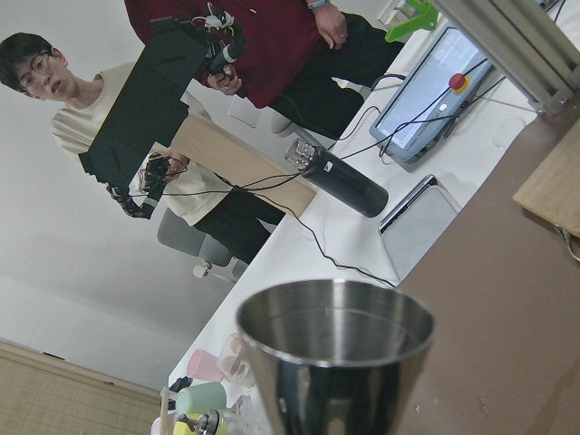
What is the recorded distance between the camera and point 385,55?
1388mm

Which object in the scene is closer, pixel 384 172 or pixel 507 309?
pixel 507 309

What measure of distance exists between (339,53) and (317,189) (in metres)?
0.51

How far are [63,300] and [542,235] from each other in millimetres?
2602

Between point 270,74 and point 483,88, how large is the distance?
74.7cm

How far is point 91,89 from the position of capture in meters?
1.46

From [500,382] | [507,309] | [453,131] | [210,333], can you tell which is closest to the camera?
[500,382]

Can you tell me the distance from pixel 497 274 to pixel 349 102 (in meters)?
1.14

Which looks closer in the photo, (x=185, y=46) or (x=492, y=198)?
(x=492, y=198)

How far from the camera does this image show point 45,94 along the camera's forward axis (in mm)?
1389

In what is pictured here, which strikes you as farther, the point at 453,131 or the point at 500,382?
the point at 453,131

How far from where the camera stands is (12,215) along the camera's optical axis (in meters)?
2.22

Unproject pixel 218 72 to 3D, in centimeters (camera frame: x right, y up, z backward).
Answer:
(-19.8, 40.6, -116.6)

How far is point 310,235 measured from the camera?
3.509 ft

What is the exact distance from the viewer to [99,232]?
2.37 meters

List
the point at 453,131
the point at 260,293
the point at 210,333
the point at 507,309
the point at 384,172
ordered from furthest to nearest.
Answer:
the point at 210,333 → the point at 384,172 → the point at 453,131 → the point at 507,309 → the point at 260,293

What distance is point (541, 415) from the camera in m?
0.35

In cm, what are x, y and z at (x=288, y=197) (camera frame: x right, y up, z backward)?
(-0.5, 6.1, -113.4)

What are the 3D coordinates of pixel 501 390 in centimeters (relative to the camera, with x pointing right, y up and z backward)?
(19.7, -15.9, -39.2)

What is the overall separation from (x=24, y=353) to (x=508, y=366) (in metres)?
1.91

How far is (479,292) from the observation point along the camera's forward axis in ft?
1.51

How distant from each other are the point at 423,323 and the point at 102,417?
186.1cm

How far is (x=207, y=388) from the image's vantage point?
2.821 feet
